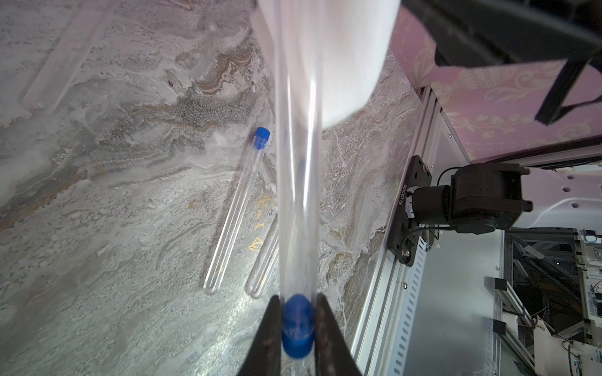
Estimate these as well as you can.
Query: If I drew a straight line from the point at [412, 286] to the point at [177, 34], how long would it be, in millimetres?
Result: That's roughly 476 millimetres.
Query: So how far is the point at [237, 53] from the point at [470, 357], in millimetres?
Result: roughly 715 millimetres
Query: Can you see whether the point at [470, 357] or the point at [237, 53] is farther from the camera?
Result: The point at [470, 357], I'd say.
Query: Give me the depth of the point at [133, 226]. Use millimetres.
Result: 168 millimetres from the camera.
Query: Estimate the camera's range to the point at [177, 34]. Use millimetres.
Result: It's about 204 millimetres away.
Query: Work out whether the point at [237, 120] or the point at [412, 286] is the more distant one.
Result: the point at [412, 286]
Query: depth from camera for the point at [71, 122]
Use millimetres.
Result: About 155 millimetres.
